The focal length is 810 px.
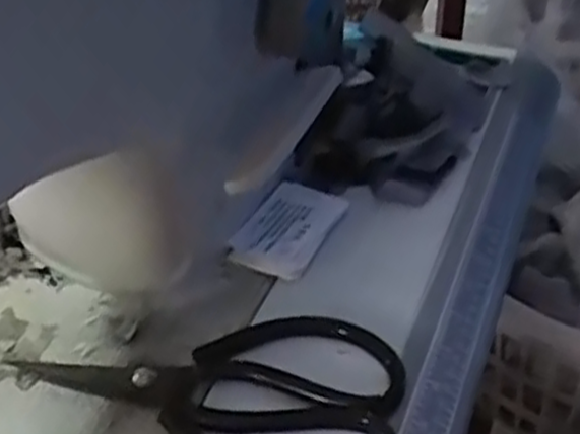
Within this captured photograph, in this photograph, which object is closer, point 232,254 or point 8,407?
point 8,407

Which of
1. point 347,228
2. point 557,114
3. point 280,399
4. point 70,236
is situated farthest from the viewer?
point 557,114

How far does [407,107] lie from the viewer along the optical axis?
20.89 inches

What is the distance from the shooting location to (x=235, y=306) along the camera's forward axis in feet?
1.408

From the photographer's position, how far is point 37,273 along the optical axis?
44.8cm

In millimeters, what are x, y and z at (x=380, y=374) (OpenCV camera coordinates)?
(43, 75, 384)

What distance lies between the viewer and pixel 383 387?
0.378 metres

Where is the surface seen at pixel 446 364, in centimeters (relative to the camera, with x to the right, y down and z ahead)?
(7.9, 7.5, 40.7)

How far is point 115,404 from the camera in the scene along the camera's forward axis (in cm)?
38.2

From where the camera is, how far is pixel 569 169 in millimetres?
725

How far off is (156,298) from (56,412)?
0.250ft

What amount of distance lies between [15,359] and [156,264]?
0.269ft

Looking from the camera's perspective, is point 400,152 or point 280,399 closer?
point 280,399

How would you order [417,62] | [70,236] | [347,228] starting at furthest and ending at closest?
[417,62] → [347,228] → [70,236]

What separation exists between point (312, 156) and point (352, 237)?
0.065m

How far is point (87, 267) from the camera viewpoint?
17.23 inches

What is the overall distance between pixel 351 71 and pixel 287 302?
192 millimetres

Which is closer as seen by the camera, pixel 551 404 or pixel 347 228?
pixel 347 228

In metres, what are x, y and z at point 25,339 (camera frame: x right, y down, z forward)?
(-0.131, 0.061, 0.405)

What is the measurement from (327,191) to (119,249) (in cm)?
13.7

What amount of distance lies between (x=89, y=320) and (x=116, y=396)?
56 millimetres

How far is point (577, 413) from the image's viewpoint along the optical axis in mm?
659

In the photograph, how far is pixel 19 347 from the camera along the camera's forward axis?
403 millimetres
